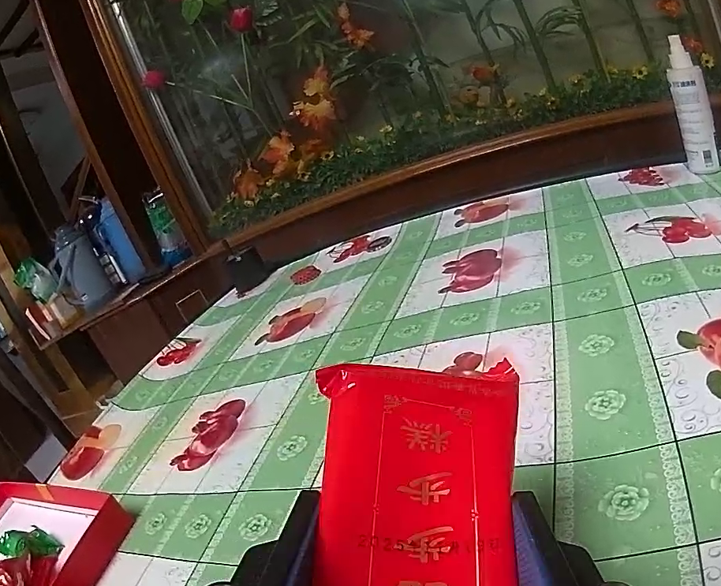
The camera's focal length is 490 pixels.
**Looking at this photo, would you say the flat bright red packet seen at column 421, row 465 is nearer to the camera than the white spray bottle seen at column 693, row 110? Return JSON.**
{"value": true}

**Kindly provide the distance between the spot at pixel column 420, row 305 and the flower display seen at column 401, row 31. Use centimeters. Return JSON.**
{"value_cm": 109}

**Please identify which of the spot at pixel column 113, row 543 and the spot at pixel column 542, row 58 is nearest the camera. Return JSON.**
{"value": "spot at pixel column 113, row 543"}

**Determine whether the spot at pixel column 127, row 468 or the flower display seen at column 401, row 31 is closer to the camera. Return JSON.**
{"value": "spot at pixel column 127, row 468"}

